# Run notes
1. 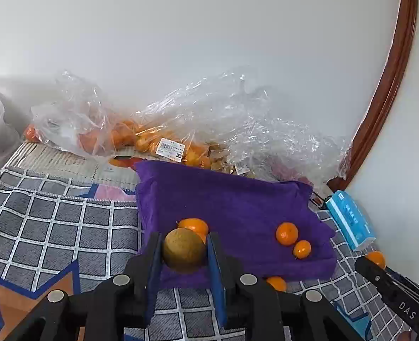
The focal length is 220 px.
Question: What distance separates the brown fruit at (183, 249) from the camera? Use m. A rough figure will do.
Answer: 0.10 m.

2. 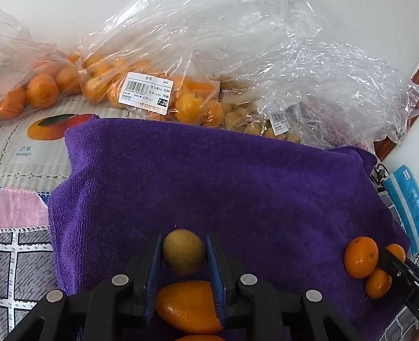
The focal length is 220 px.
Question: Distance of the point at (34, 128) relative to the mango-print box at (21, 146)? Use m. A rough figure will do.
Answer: 0.03 m.

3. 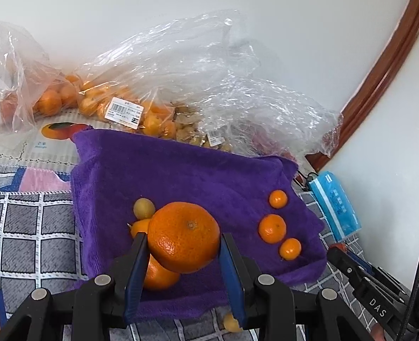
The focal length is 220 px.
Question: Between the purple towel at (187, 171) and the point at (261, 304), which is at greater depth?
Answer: The purple towel at (187, 171).

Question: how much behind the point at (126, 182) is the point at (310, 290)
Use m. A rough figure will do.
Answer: 0.04 m.

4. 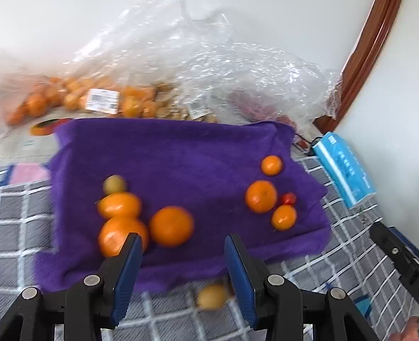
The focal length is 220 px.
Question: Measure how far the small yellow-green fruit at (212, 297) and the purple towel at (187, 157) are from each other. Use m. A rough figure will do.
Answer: 0.19 m.

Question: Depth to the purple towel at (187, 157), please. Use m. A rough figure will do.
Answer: 0.31 m.

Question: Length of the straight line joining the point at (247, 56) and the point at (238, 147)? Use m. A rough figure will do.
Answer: 0.15 m.

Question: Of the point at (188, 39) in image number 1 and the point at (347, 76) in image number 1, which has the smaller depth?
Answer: The point at (188, 39) in image number 1.

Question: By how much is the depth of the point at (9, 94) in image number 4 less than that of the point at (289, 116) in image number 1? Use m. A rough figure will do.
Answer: 0.37 m.

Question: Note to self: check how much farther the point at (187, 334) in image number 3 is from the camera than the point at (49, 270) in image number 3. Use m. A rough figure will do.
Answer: 0.03 m.

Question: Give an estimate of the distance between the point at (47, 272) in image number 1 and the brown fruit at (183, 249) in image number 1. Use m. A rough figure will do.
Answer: 0.20 m.

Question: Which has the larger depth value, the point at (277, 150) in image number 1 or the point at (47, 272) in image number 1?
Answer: The point at (277, 150) in image number 1.

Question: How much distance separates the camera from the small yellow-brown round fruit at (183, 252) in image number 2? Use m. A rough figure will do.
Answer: 0.10 m.

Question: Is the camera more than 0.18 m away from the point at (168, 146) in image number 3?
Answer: Yep.

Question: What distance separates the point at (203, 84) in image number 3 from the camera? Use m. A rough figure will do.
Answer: 0.36 m.

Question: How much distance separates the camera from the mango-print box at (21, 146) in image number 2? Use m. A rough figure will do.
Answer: 0.14 m.

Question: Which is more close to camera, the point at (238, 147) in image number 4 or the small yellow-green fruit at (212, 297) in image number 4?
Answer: The small yellow-green fruit at (212, 297) in image number 4.

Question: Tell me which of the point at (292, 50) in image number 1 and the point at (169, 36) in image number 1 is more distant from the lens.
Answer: The point at (292, 50) in image number 1.

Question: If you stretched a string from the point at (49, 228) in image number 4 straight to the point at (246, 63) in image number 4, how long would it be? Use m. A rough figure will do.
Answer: 0.35 m.

